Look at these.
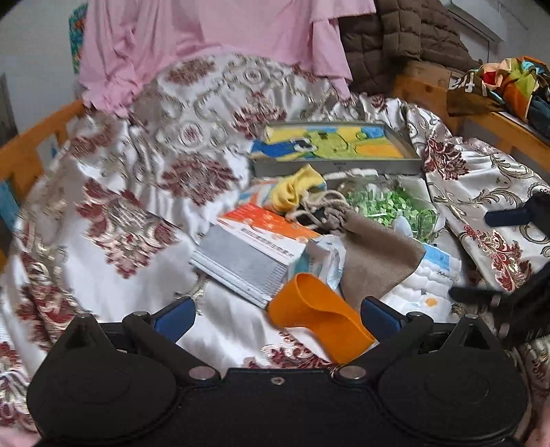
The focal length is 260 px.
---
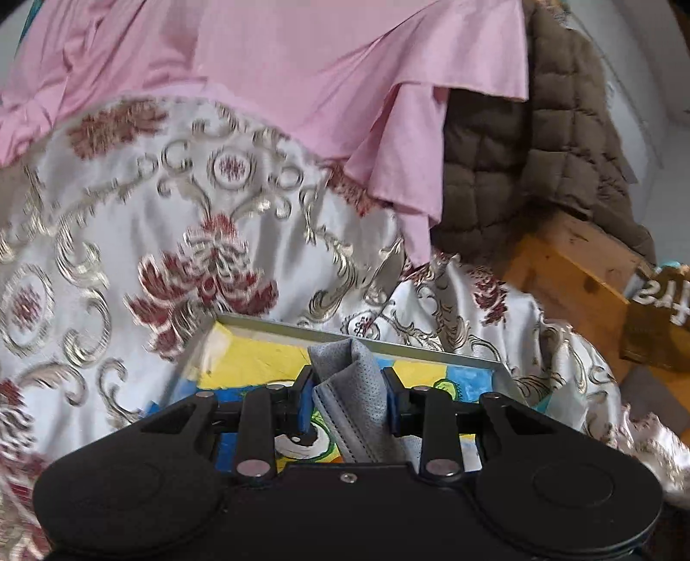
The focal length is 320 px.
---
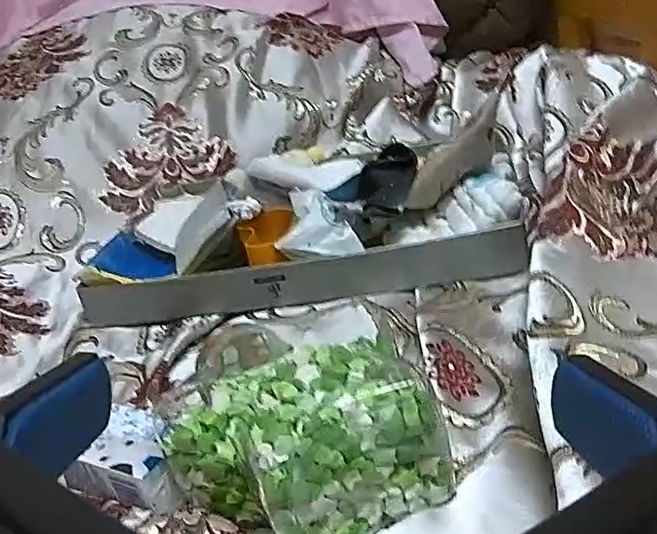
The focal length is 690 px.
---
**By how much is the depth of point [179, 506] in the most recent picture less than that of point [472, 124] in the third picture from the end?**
17.7 cm

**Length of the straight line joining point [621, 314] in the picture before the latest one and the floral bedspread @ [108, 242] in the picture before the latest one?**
about 66.5 cm

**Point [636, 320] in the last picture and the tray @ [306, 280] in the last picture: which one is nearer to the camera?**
point [636, 320] in the last picture

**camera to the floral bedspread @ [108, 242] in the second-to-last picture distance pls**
about 25.8 cm

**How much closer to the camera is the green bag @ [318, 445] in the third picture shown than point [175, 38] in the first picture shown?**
48.7 cm

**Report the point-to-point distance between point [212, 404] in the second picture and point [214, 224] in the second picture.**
about 28.9 cm

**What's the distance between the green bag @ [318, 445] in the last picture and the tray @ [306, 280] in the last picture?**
about 20.0 cm

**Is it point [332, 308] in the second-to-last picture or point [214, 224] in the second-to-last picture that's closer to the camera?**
point [214, 224] in the second-to-last picture

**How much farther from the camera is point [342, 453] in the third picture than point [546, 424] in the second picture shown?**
23.4 cm

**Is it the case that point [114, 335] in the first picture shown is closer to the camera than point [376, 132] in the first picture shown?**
yep

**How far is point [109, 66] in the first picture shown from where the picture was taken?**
about 74.5 cm

